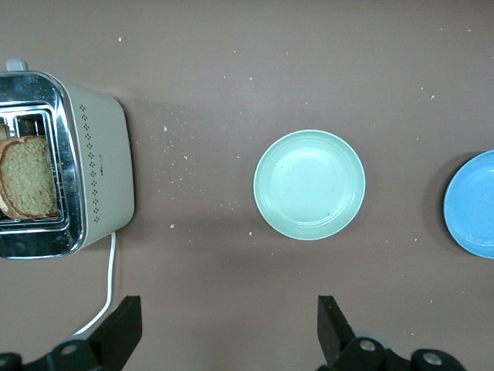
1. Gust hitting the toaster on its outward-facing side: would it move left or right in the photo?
Right
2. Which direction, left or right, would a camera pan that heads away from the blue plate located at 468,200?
Left
